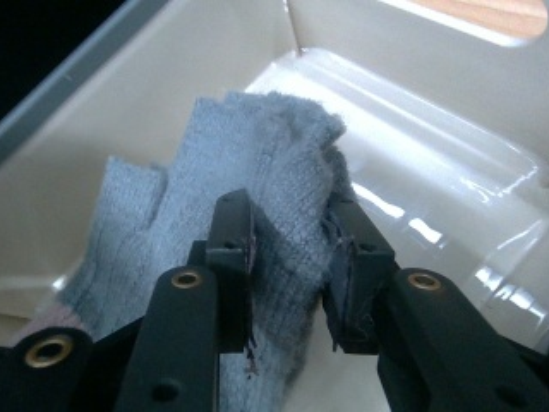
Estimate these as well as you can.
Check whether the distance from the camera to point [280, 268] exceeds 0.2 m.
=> No.
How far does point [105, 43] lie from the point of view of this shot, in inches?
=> 6.4 in from the camera.
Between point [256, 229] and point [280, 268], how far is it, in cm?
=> Best guess: 1.2 cm.
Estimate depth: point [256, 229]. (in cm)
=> Roughly 9.6 cm from the viewpoint.
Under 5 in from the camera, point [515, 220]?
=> No.
